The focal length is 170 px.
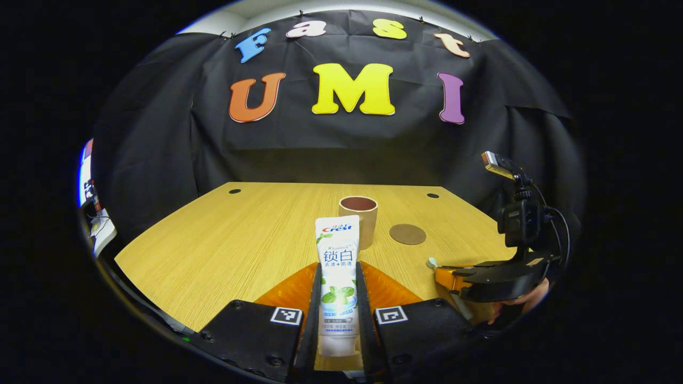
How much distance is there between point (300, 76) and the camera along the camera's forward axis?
1.772 feet

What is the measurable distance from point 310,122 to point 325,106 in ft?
0.318

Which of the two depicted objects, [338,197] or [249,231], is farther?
[338,197]

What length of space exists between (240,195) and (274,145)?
10.90 inches

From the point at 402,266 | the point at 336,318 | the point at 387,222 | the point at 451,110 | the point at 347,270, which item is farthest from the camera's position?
the point at 451,110

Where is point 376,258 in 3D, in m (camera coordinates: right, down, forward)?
(0.066, 0.128, 0.283)

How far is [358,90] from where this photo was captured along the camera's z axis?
566 millimetres

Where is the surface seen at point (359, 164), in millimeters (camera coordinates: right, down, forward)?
(80, -149, 683)

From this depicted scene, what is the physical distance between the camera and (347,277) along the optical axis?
0.393 feet

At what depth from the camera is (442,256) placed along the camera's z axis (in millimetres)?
277

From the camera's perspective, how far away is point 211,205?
436 millimetres

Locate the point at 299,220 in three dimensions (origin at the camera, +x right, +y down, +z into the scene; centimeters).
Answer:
(-10.2, 6.7, 40.7)

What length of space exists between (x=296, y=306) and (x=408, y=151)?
724 millimetres

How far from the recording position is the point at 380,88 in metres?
0.557

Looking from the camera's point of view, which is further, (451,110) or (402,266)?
(451,110)

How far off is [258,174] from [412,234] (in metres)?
0.671

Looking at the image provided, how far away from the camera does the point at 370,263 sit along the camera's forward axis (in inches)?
10.67

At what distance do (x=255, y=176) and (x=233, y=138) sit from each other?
0.233m

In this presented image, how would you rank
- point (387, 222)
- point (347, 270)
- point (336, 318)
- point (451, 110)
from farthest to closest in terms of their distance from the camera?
point (451, 110)
point (387, 222)
point (347, 270)
point (336, 318)

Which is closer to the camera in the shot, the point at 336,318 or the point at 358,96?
the point at 336,318

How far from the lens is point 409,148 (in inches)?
25.81

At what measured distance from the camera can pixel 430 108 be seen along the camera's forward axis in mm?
569

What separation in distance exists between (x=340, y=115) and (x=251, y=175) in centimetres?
49.3
